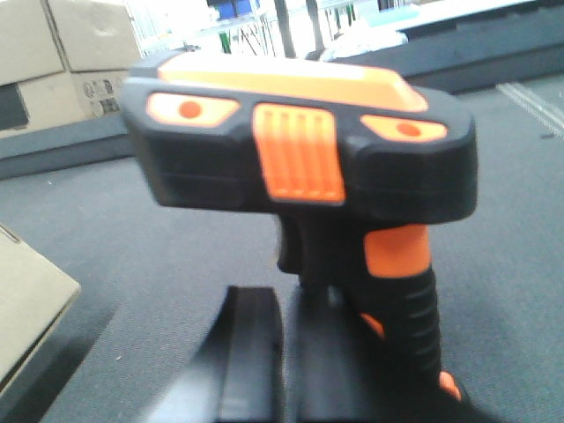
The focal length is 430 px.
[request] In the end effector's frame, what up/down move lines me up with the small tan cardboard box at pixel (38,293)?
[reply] down: 0.090 m
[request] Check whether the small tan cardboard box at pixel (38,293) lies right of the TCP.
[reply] no
